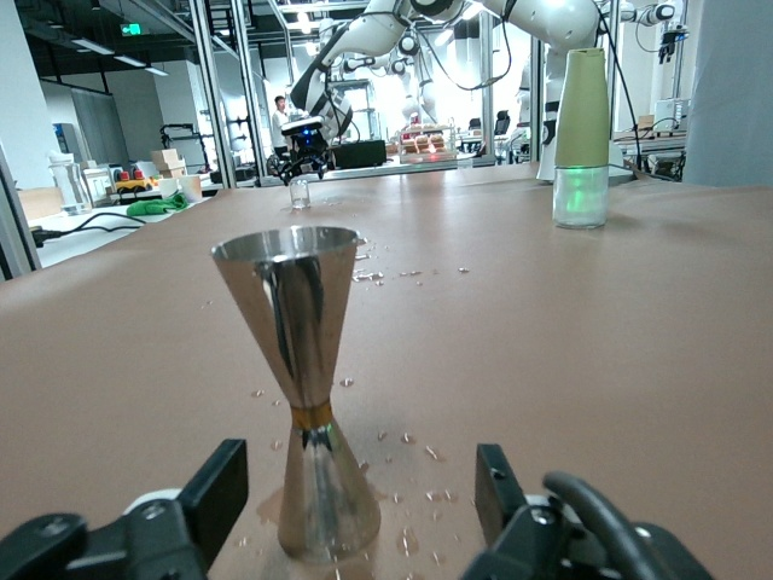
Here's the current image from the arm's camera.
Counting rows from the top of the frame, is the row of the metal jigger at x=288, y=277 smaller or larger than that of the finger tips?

smaller

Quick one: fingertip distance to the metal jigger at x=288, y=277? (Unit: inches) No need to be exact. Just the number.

3

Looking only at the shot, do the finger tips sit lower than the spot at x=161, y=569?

no

